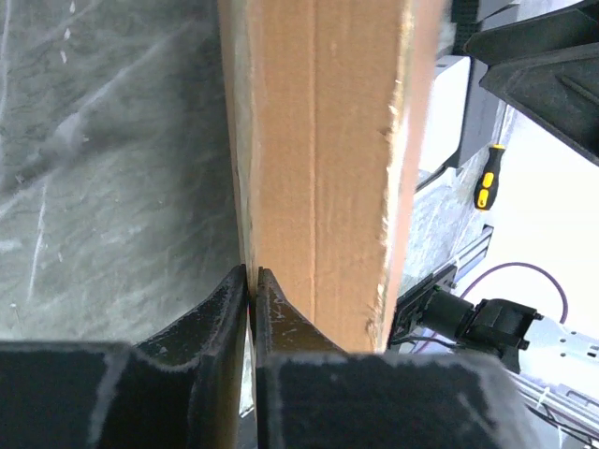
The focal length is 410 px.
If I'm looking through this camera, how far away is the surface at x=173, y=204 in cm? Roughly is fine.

23

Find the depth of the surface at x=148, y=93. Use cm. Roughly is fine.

19

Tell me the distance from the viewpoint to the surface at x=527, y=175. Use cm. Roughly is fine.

76

